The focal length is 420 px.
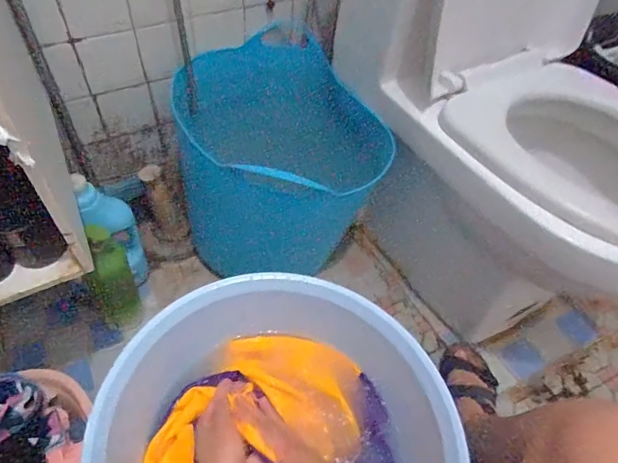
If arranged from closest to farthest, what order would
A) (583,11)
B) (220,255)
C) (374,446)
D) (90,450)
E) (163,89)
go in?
(90,450), (374,446), (583,11), (163,89), (220,255)

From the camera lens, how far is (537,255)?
3.345ft

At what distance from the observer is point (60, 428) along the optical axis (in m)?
0.606

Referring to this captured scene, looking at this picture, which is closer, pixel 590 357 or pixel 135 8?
pixel 135 8

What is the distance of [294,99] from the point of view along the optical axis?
99.0cm

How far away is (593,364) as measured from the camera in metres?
0.906

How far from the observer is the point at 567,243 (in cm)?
94.1

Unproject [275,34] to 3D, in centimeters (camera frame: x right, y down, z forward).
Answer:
(-7.5, -42.7, 90.9)

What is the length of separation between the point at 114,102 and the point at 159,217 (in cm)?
26.9

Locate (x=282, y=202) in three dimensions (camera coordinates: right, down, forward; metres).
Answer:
(-0.068, -0.070, 1.024)

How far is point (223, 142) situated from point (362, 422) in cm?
67.7

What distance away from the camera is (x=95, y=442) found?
1.382ft

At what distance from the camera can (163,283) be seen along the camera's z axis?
0.937 meters

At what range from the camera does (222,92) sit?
3.045 ft

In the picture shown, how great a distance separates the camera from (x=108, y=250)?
2.755 feet

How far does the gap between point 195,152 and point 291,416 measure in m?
0.636

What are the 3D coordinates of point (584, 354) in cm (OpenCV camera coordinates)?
(55.4, 24.9, 91.4)

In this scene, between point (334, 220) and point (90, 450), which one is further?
point (334, 220)

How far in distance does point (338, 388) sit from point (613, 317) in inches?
28.21

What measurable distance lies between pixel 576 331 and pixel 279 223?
0.667m

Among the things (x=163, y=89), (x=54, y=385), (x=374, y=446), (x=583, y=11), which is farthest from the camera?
(x=163, y=89)

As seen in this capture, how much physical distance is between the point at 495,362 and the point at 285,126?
0.674m
